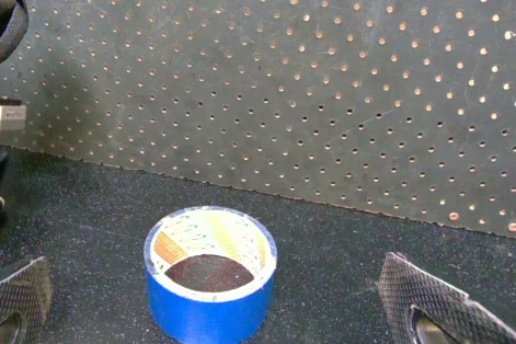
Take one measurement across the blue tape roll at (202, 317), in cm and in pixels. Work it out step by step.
Actual size ≈ 8.1 cm
Edges: (147, 274), (273, 274)
Size in pixels = 273 - 147 = 126 px
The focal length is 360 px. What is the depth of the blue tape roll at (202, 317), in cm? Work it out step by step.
Distance = focal length × actual size / size in pixels = 360 × 8.1 / 126 = 23.1 cm
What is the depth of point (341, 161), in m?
0.351
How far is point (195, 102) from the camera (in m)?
0.365
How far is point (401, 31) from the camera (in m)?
0.292
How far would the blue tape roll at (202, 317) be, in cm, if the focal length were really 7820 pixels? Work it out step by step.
Distance = focal length × actual size / size in pixels = 7820 × 8.1 / 126 = 502.7 cm
